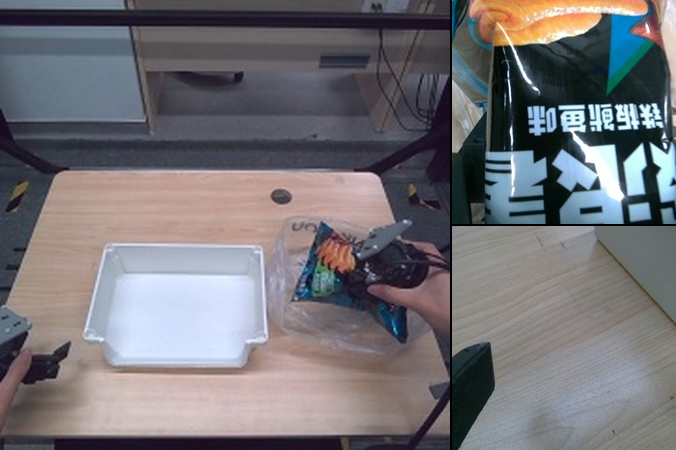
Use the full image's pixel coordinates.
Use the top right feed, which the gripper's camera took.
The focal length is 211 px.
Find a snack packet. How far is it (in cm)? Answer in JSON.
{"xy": [580, 113], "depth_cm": 6.3}
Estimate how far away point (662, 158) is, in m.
0.06
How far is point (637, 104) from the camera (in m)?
0.06
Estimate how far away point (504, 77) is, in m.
0.06
